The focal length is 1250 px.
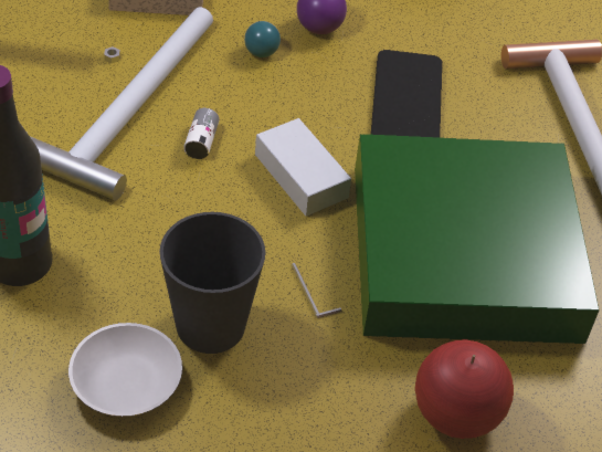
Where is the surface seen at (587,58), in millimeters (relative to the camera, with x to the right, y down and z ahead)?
(322, -189, 1406)

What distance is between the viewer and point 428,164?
1226 mm

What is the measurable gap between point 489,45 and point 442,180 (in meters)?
0.285

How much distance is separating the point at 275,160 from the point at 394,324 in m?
0.223

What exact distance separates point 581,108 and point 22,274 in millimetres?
609

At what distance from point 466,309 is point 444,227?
9.3 cm

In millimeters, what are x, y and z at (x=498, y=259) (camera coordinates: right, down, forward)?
(182, 31, 1151)

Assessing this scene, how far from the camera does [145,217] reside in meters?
1.223

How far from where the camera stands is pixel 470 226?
46.27 inches

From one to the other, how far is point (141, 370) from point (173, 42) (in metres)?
0.416

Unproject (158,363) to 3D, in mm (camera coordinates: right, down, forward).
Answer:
(-125, 120, 1102)

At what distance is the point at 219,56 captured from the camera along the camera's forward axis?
4.548ft

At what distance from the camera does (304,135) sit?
1.271 meters

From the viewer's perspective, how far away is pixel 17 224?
1094 mm

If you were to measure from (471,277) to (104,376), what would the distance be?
1.111 feet

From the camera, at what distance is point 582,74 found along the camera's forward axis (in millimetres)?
1411

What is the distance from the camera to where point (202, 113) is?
1.288 metres

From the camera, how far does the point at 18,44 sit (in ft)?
4.514
